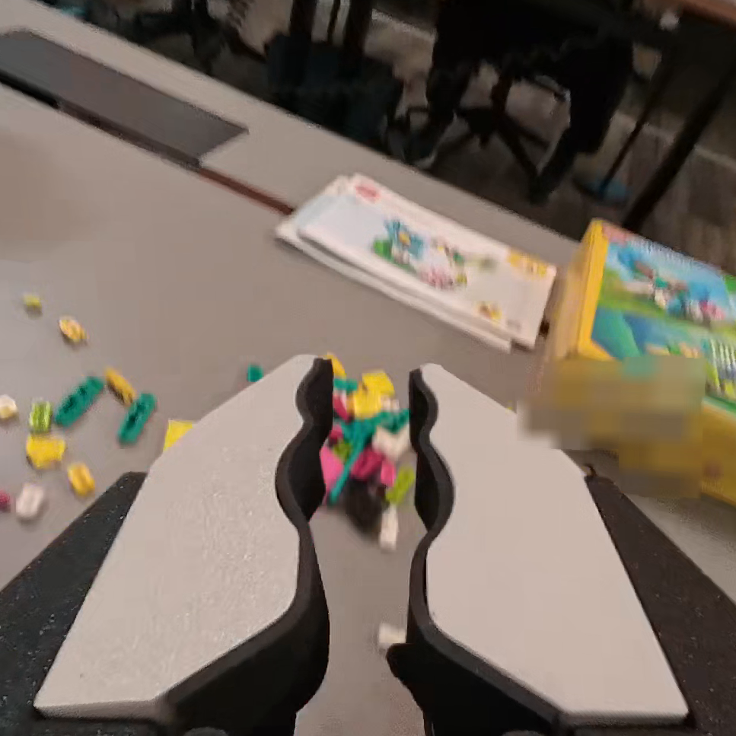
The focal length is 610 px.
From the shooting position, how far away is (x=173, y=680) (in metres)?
0.062

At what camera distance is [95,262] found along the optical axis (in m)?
0.399

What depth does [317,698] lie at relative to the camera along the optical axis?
237 mm

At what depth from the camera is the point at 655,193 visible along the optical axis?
1885 mm

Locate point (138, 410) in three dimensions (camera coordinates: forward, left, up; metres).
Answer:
(0.313, 0.118, -0.024)

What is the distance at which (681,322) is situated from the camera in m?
0.414

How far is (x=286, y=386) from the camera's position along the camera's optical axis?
0.115 metres

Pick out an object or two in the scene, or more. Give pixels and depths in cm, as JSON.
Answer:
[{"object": "grey counter", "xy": [33, 191], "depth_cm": 43.6}]

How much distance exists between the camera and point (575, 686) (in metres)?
0.062

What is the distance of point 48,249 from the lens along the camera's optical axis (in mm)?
397
